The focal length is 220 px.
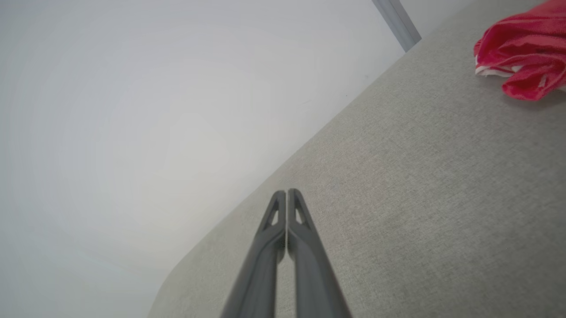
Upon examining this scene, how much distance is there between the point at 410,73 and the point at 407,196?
0.727ft

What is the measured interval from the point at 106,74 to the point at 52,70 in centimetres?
10.3

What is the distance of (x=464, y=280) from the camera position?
0.462 ft

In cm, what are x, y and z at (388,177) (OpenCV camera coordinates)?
(11.0, 0.3, 23.0)

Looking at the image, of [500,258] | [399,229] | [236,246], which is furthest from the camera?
[236,246]

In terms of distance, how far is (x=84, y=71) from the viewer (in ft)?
1.456

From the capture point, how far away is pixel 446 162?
193mm

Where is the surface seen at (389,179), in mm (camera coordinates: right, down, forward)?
(110, 4, 229)

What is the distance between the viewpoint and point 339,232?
23.6 cm

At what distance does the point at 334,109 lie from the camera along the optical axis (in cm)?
62.6

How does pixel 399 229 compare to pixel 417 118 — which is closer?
pixel 399 229

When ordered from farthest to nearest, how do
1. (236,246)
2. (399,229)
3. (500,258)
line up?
(236,246) > (399,229) > (500,258)

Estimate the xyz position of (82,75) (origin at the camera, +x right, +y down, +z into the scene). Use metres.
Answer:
(-0.425, -0.209, 0.447)

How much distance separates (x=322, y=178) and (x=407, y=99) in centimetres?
15.4

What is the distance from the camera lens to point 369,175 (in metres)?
0.253

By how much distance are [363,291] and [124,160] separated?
1.991 ft

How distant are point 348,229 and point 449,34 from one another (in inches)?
12.88

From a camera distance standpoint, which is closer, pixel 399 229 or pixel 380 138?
pixel 399 229

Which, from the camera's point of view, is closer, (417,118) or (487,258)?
(487,258)

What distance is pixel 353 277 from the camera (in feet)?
0.645

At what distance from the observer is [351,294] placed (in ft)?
0.622

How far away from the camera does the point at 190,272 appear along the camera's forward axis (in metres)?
0.505
